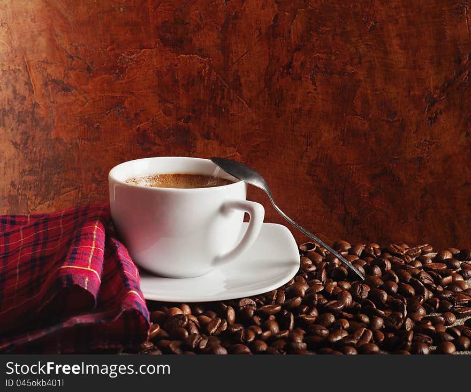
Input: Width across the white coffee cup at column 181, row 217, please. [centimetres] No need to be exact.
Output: 9 centimeters
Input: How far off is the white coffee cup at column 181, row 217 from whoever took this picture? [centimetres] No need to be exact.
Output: 44 centimeters
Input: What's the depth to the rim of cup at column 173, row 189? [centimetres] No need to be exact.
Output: 44 centimeters
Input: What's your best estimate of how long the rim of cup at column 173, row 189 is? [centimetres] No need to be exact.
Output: 8 centimeters
